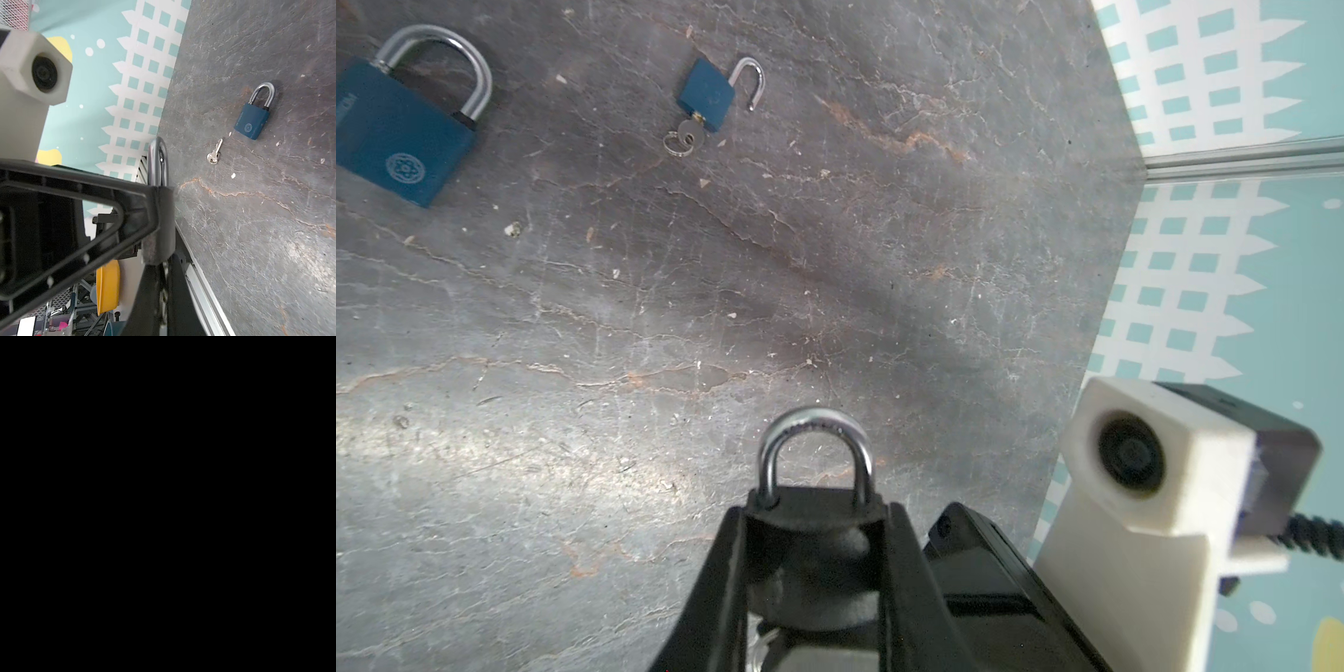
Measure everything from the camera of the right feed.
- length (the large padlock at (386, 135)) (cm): 6.2
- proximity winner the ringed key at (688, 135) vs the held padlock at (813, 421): held padlock
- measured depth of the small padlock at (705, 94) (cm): 21.2
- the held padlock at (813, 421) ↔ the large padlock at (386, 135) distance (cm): 18.4
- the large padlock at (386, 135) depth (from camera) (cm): 14.3
